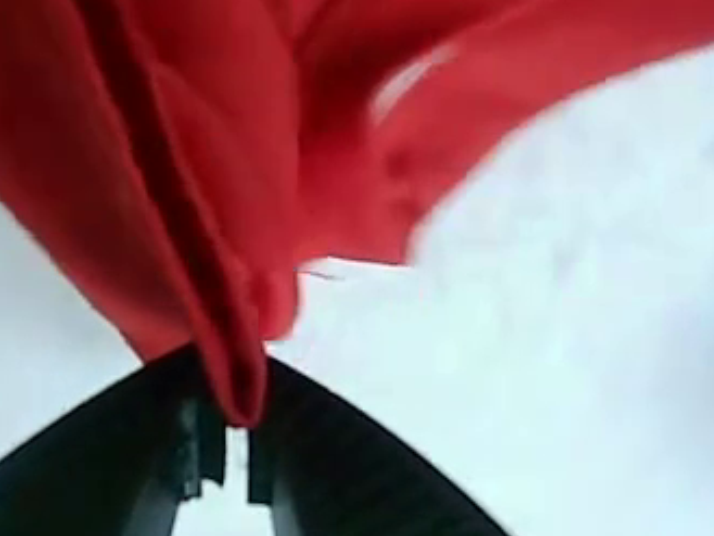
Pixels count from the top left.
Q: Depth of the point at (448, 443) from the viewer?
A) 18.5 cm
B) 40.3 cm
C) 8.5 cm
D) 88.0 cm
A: A
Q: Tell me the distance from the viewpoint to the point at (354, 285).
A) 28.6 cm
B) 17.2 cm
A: B
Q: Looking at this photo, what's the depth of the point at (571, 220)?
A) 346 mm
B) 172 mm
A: B
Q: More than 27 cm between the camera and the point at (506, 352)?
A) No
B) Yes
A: A
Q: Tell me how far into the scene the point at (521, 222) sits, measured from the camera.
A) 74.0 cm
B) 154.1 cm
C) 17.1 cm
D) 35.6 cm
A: C
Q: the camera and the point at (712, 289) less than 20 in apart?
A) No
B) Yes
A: B
